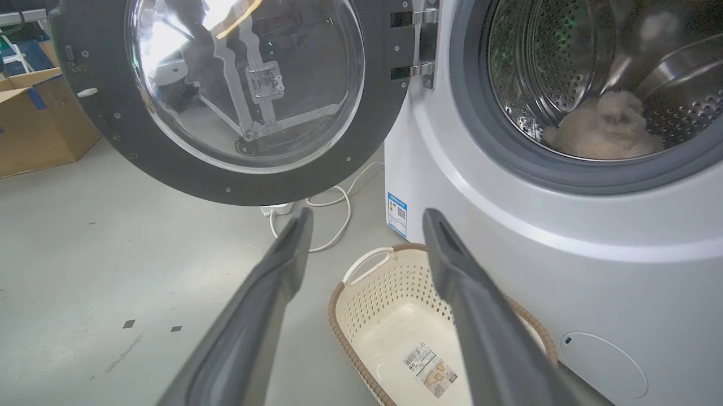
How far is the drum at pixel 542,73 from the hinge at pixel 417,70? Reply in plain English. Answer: Measured point to point, the drum at pixel 542,73 and the hinge at pixel 417,70 are 41.3 cm apart.
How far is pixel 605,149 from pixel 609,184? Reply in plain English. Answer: Measured point to point, pixel 605,149 and pixel 609,184 are 15.1 cm apart.
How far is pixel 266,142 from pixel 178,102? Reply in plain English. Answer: Measured point to point, pixel 266,142 and pixel 178,102 are 11.5 cm apart.
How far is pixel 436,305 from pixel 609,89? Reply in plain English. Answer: Measured point to point, pixel 436,305 and pixel 609,89 are 57.6 cm apart.
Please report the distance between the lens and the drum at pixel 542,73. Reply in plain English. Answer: From the viewpoint of this photo, the drum at pixel 542,73 is 64.7 cm away.
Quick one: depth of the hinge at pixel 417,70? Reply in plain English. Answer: The hinge at pixel 417,70 has a depth from the camera of 44.0 cm.
